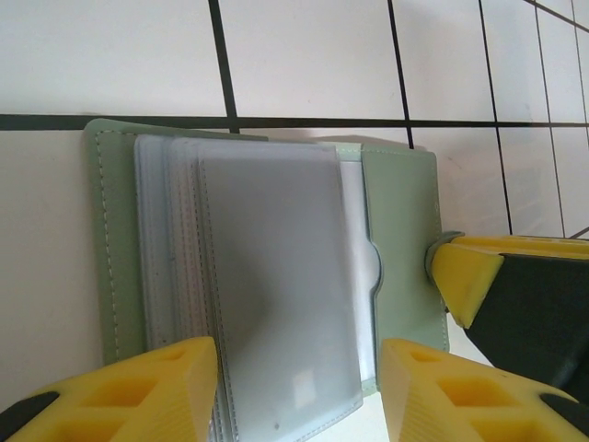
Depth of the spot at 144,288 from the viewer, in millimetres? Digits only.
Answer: 100
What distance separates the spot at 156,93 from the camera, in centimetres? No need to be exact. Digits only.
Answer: 11
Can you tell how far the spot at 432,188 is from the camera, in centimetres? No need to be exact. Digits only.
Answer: 19
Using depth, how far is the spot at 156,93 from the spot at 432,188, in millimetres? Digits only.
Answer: 140
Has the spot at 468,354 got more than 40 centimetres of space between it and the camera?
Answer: no
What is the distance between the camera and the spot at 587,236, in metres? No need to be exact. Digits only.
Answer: 0.34
